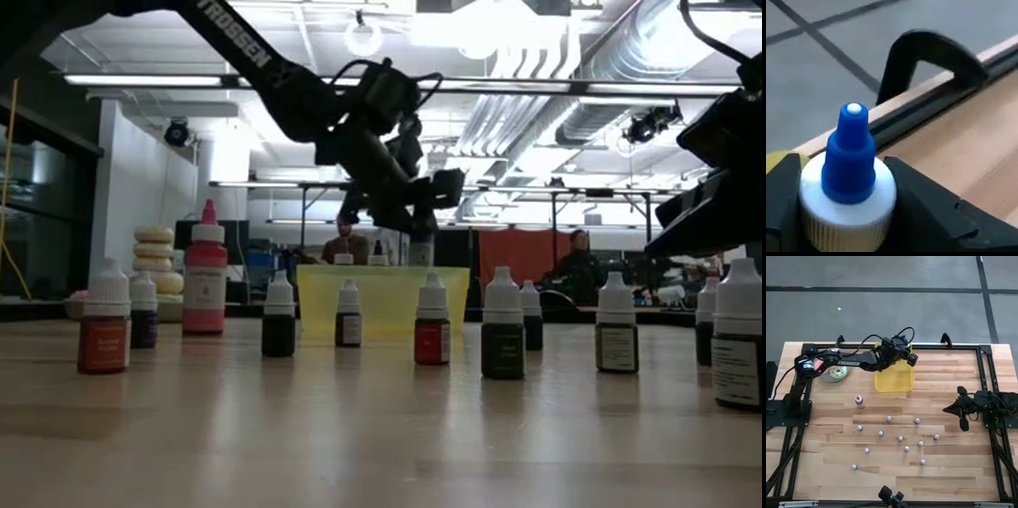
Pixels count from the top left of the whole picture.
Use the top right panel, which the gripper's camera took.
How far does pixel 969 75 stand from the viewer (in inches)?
13.26

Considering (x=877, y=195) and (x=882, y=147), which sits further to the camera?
(x=882, y=147)

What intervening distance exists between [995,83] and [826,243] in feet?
1.088

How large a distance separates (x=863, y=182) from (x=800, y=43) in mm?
1731

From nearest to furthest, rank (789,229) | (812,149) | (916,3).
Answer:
(789,229) → (812,149) → (916,3)

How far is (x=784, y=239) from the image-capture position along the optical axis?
68 mm

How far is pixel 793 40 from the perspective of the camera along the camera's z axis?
168.2 cm

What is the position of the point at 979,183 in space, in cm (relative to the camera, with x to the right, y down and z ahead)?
(6.7, 4.6, 28.4)

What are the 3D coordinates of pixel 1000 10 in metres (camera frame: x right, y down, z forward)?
(0.653, -0.717, 2.187)

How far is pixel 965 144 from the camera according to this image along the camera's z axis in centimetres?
31.2

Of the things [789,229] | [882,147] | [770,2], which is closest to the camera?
[789,229]

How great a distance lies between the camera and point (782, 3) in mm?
1897

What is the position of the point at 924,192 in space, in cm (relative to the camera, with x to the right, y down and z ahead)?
(0.7, 1.6, 8.1)

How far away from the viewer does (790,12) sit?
184.6cm

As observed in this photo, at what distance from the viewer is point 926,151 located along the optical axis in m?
0.296

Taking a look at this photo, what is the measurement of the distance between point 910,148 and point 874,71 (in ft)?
4.338

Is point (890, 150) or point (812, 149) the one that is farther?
point (890, 150)

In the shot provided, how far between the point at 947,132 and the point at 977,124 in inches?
1.28

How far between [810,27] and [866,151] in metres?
1.836

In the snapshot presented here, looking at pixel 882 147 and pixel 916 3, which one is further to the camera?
pixel 916 3

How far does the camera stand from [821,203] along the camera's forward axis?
82 mm

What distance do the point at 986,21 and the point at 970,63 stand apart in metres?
1.875

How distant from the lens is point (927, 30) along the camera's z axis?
328 mm
